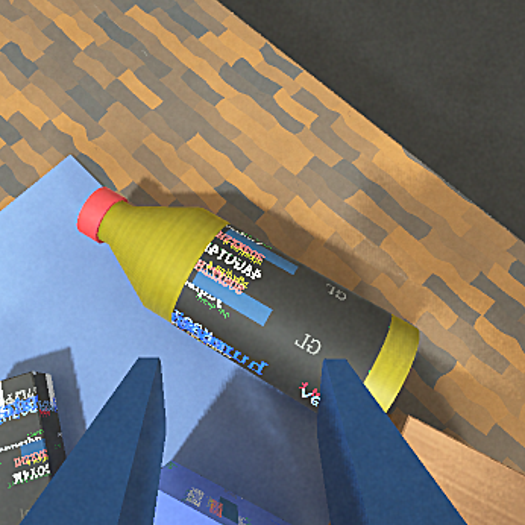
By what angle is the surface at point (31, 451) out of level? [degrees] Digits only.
0
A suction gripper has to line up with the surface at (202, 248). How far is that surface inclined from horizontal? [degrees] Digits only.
9
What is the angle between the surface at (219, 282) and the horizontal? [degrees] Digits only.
11
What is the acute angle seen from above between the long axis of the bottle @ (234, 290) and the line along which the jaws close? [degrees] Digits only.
31
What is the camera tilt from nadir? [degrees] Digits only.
16
